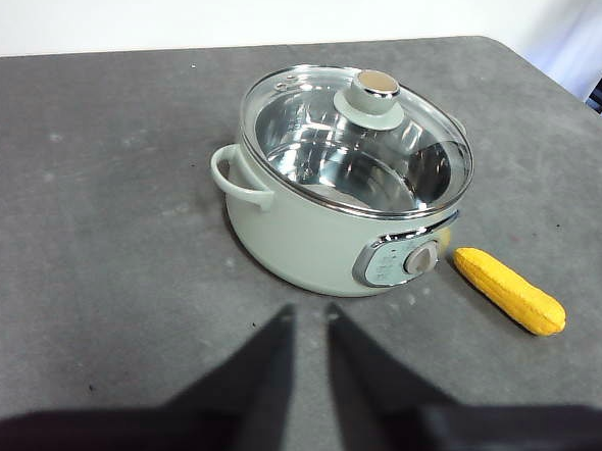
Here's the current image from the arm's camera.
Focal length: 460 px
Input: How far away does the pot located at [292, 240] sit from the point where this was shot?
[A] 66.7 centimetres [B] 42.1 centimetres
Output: B
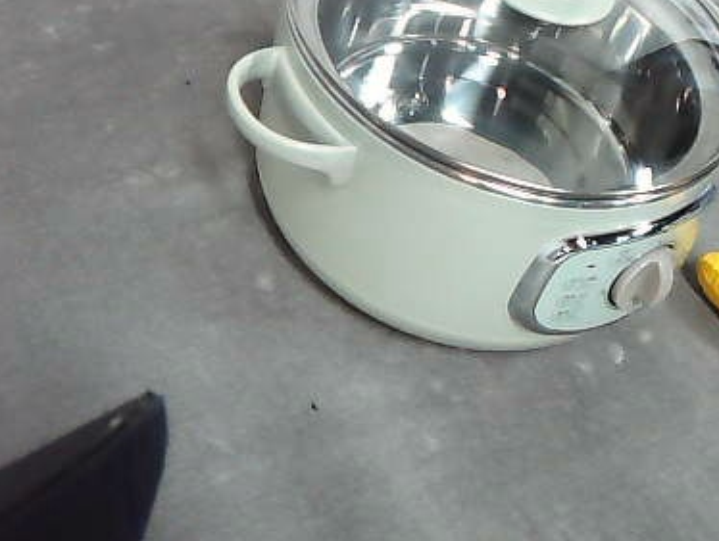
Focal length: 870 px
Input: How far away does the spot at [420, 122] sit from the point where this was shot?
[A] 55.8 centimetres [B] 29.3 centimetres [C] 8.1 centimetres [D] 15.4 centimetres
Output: A
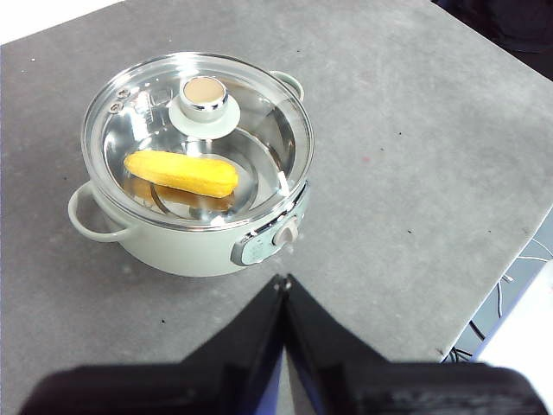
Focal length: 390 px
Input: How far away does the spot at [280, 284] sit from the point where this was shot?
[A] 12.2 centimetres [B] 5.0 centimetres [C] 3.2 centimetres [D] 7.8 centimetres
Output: A
